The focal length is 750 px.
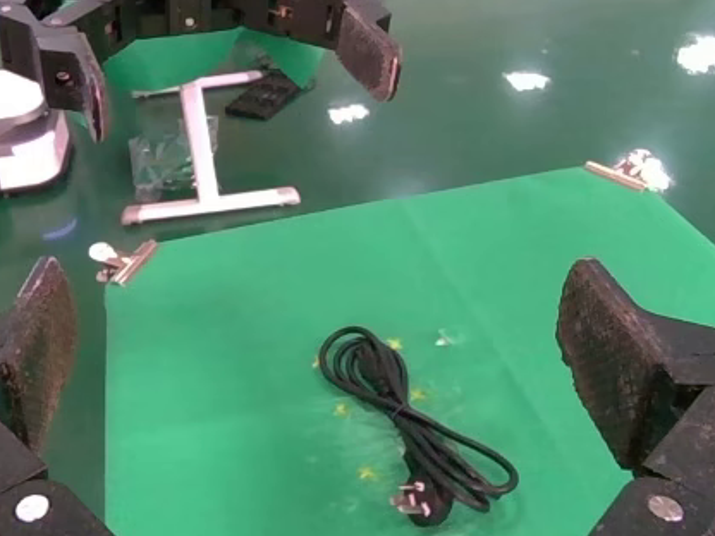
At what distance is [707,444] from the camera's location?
9.7 centimetres

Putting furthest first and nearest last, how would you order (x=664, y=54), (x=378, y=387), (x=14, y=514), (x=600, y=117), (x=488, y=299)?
(x=664, y=54)
(x=600, y=117)
(x=488, y=299)
(x=378, y=387)
(x=14, y=514)

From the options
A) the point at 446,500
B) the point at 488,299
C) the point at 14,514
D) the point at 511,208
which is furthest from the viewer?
the point at 511,208

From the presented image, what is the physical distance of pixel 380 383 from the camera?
2.008 feet

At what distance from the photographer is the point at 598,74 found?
2532mm

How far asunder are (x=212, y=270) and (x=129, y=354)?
0.14 metres

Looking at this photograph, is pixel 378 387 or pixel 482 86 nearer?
pixel 378 387

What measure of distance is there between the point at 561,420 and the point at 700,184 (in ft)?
5.40

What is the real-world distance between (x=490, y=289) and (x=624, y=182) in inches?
10.71

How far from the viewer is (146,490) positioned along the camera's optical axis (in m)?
0.53

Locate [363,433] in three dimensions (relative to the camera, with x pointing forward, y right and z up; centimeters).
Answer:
(58.0, 0.3, -12.5)

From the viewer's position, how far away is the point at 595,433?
592mm

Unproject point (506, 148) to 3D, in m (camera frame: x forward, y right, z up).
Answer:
(2.165, 0.411, 0.338)

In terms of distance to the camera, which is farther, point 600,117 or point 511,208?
point 600,117

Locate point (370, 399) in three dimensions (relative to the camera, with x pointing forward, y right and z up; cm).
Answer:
(59.6, 0.8, -10.2)

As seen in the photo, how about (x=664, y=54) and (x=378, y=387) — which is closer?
(x=378, y=387)

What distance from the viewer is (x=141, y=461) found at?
54.9 cm

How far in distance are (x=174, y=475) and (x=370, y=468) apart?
0.14m

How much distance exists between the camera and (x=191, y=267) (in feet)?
2.43

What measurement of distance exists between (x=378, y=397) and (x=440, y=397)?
0.172 ft

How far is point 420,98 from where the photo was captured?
2.40 m

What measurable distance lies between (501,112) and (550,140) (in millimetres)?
198

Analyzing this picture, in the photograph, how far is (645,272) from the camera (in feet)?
2.48
